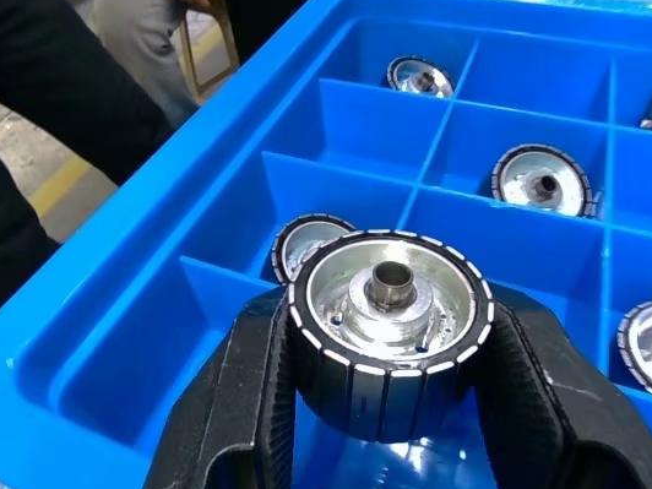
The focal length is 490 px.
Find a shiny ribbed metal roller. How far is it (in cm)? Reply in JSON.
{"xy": [391, 309], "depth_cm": 8.0}
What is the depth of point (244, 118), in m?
0.153
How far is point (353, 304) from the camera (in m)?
0.081
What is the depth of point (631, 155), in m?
0.161
